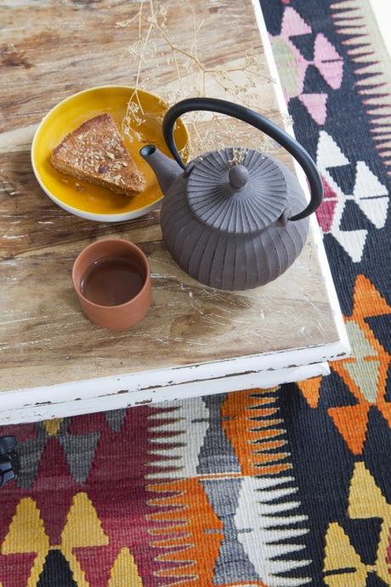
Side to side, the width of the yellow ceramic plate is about 15.4 centimetres.
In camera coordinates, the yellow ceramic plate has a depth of 100.9 centimetres.
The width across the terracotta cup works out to 7.5 centimetres.
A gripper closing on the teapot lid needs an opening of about 9.3 centimetres.
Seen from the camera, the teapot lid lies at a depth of 85.4 centimetres.
